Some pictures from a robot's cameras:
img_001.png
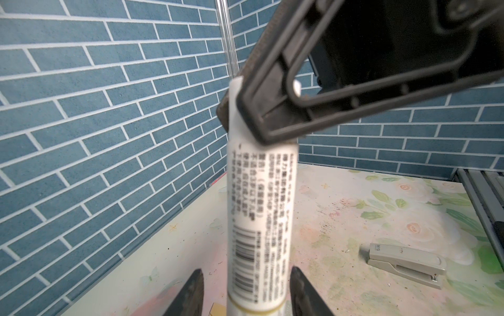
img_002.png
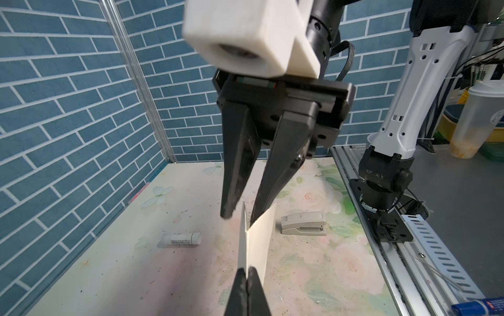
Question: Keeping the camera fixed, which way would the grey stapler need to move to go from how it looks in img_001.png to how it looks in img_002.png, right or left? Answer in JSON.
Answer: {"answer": "left"}

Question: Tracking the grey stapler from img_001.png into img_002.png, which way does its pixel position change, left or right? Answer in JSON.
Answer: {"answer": "left"}

